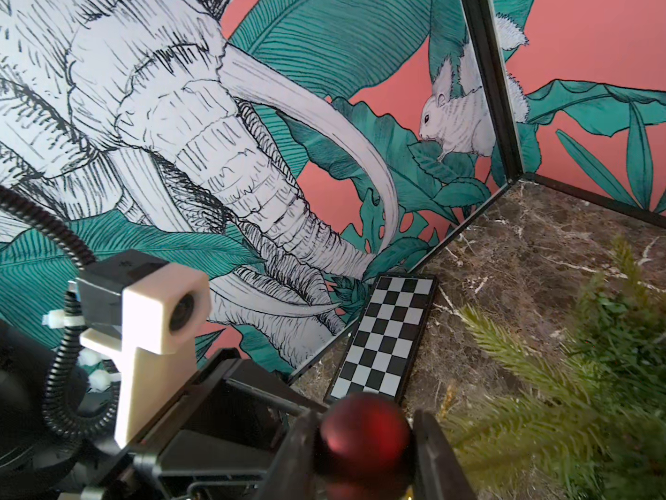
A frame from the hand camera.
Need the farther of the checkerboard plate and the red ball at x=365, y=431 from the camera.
The more distant is the checkerboard plate.
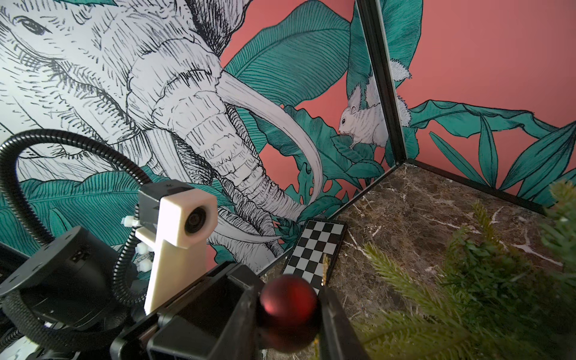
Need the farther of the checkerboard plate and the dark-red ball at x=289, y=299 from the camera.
The more distant is the checkerboard plate.
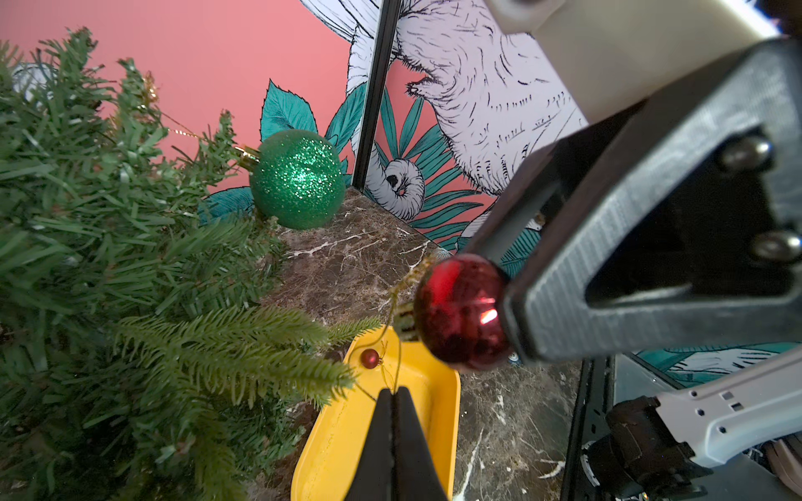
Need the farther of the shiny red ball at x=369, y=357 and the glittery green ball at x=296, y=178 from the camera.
The more distant is the shiny red ball.
